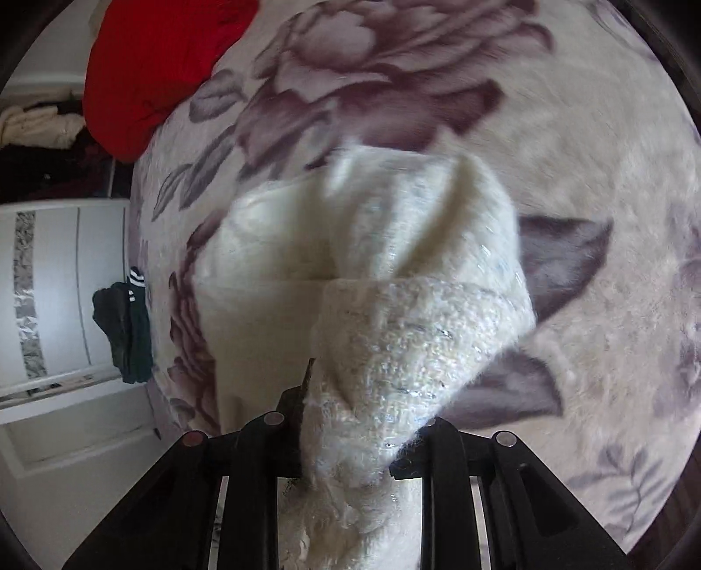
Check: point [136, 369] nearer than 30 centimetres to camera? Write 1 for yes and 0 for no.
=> 0
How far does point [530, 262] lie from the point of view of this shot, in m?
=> around 0.212 metres
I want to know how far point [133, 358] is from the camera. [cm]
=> around 61.1 centimetres
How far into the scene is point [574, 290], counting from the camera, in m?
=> around 0.191 metres
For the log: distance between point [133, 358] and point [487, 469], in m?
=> around 0.913 metres
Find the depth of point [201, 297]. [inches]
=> around 13.4 inches
